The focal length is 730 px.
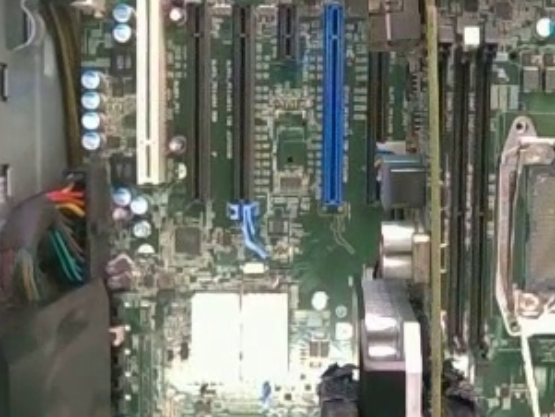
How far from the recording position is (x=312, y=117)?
33.4 cm

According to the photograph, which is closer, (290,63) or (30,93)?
(30,93)

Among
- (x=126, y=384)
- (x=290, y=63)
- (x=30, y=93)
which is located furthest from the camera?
(x=126, y=384)

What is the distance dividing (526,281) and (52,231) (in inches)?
8.24

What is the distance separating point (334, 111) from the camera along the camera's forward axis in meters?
0.331

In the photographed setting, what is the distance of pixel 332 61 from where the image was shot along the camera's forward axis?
0.329 metres

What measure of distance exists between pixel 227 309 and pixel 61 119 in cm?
11.4

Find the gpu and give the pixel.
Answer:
(395, 392)

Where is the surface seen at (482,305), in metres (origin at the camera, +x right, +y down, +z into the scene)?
(0.096, 0.045, 0.335)

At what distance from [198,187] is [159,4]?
8.3 centimetres

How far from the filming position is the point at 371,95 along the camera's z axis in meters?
0.328

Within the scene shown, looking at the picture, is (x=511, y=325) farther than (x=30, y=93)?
Yes

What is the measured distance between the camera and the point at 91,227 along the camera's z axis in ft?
1.064

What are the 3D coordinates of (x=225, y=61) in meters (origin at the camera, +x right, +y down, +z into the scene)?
(-0.023, -0.067, 0.335)

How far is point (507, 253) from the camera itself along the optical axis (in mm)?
331

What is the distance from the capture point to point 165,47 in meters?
0.333

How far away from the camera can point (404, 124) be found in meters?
0.330

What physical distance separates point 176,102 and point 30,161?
68 millimetres
